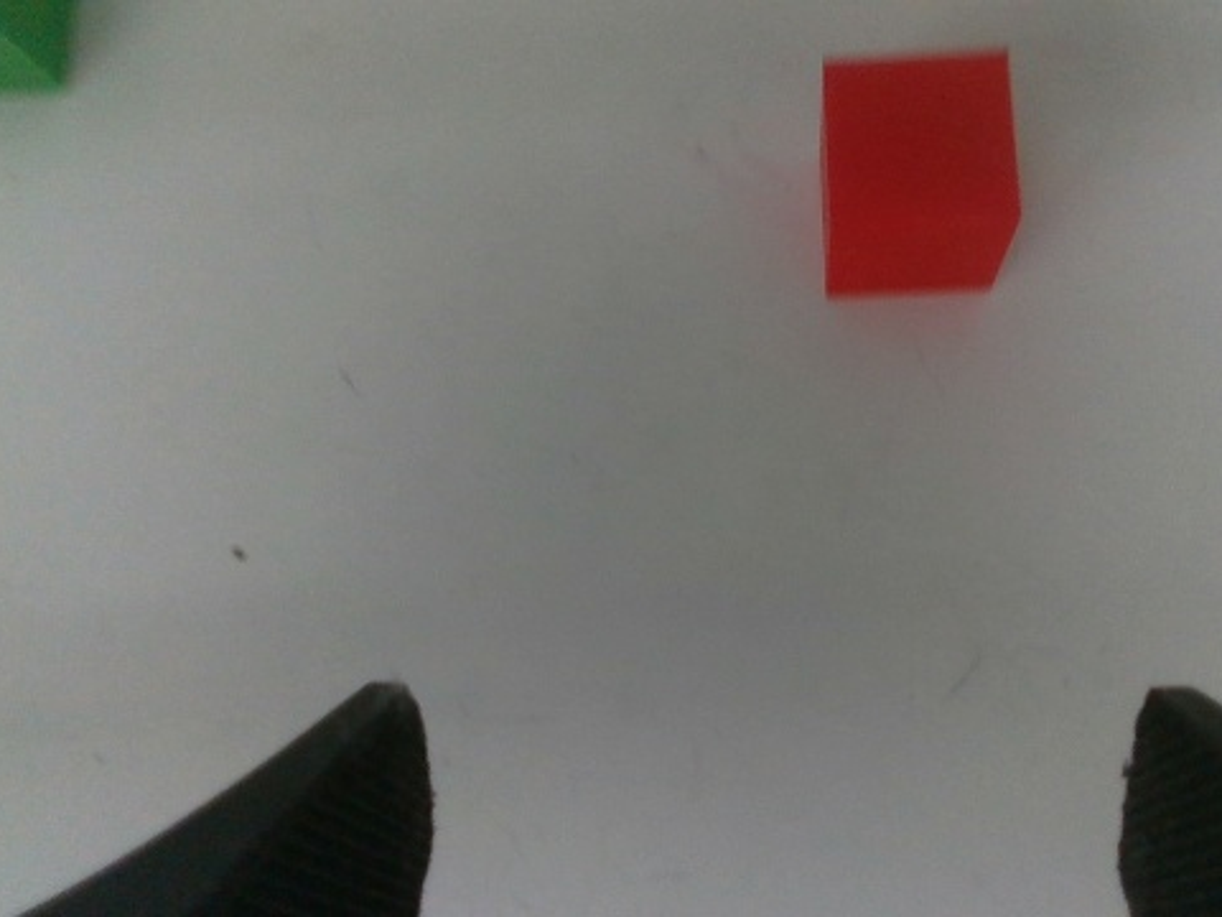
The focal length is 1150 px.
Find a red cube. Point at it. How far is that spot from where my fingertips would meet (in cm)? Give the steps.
Where the fingertips would meet: at (771, 775), depth ≈ 11.9 cm
Red cube: at (917, 149), depth ≈ 30.3 cm
Forward = object depth − fingertip depth = 30.3 − 11.9 = 18.4 cm
Right of the fingertips ≈ 5.0 cm
Down from the fingertips ≈ -11.5 cm
Total distance = √(forward² + right² + down²) = √(18.4² + 5.0² + (-11.5)²) = 22.3 cm
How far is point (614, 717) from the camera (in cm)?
32.2
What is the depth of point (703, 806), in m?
0.315
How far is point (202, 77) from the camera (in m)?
0.383
